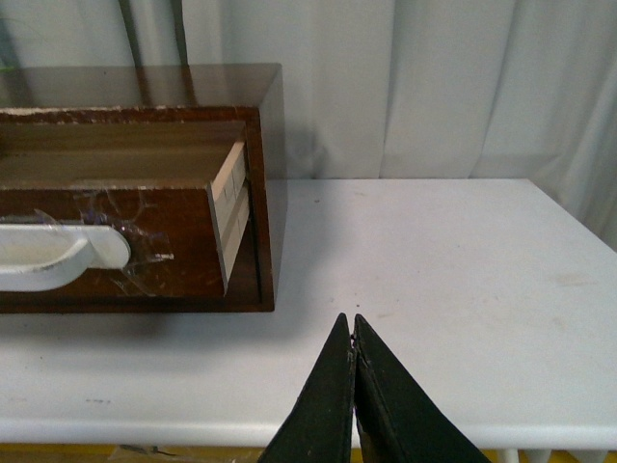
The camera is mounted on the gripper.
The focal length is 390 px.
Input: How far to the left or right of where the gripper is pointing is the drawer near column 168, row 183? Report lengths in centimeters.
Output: left: 8.4 cm
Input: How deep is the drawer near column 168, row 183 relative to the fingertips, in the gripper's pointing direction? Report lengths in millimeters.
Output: 118 mm
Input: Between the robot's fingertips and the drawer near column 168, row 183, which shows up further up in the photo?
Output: the drawer near column 168, row 183
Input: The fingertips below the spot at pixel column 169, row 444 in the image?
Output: no
